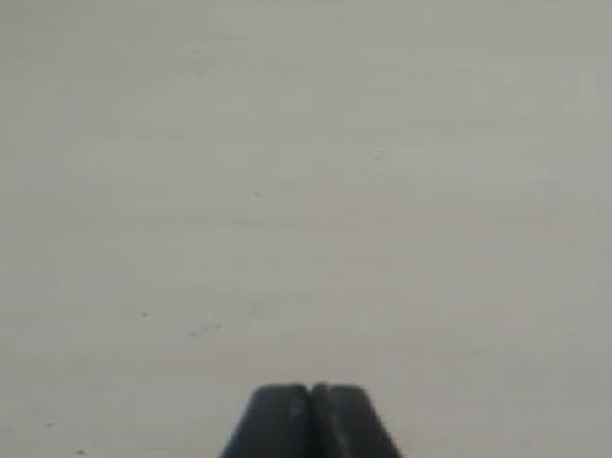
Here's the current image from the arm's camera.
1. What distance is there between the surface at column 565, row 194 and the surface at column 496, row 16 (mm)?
Close to 195 millimetres.
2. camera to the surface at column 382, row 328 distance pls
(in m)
Estimated at 0.383 metres.
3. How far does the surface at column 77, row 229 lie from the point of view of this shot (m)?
Approximately 0.423 metres.
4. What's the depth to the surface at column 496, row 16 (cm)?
It's roughly 61.9 centimetres from the lens.
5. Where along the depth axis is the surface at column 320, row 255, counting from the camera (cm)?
About 41.7 centimetres from the camera.
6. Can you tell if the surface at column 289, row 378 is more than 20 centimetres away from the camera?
yes
